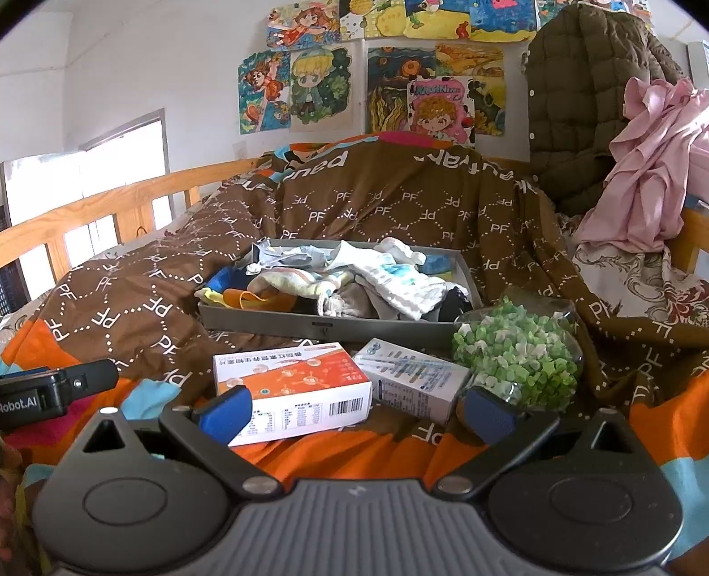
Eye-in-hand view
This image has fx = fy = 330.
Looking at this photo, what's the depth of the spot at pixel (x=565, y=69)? 608 mm.
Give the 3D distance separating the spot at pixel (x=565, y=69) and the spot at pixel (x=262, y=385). 990 mm.
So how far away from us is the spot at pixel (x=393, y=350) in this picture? 338 mm.
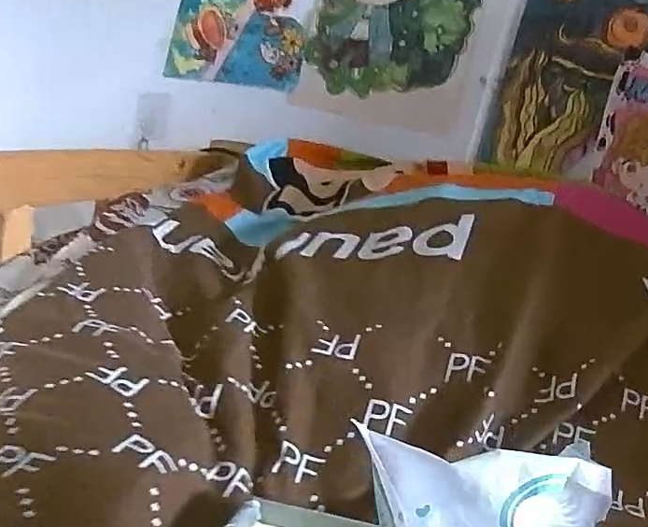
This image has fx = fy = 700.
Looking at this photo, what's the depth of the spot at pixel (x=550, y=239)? 638 mm.
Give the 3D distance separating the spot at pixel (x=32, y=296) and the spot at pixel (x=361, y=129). 694 mm.
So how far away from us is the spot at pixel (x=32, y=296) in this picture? 522 mm.
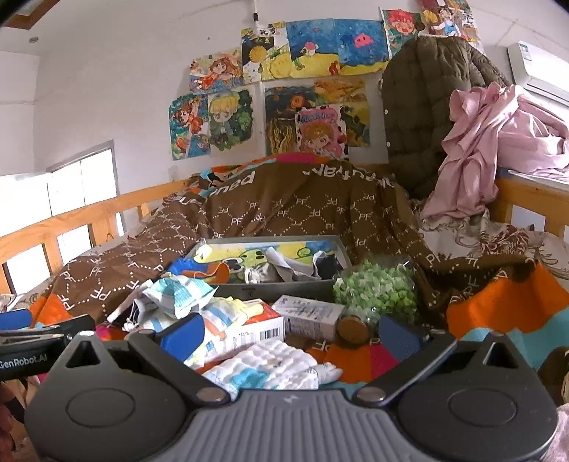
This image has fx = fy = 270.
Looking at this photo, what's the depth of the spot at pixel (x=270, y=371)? 265 mm.
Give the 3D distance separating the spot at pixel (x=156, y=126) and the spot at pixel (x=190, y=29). 652 mm.
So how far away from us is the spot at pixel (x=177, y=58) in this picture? 1305 mm.
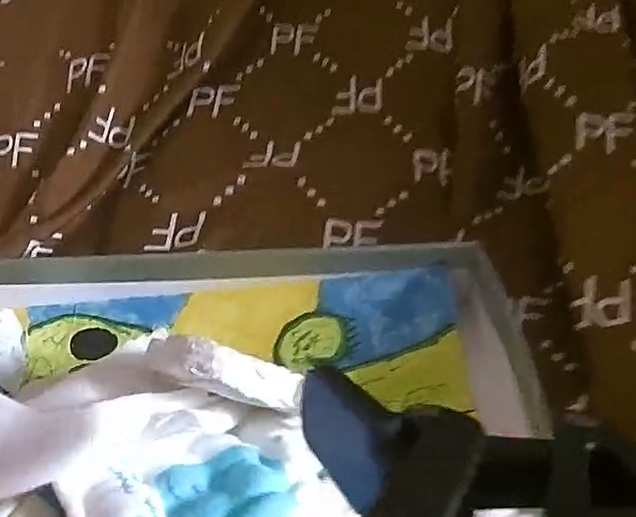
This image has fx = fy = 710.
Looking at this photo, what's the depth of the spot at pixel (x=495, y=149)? 426 mm.
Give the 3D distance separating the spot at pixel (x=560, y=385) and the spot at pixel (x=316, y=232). 169 mm.
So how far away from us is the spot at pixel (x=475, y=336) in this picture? 328 mm.
